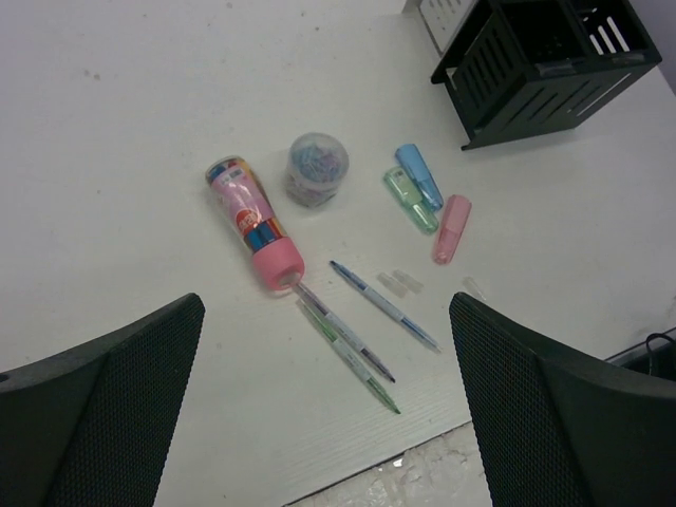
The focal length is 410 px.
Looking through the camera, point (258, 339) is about 38.6 centimeters away.
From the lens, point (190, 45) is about 46.6 centimeters away.
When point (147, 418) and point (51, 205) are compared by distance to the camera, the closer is point (147, 418).
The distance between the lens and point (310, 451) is 36.7 centimeters.
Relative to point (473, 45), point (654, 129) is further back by 13.9 centimeters.
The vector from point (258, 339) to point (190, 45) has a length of 34.2 centimeters.
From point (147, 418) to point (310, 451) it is 29.0 centimeters.
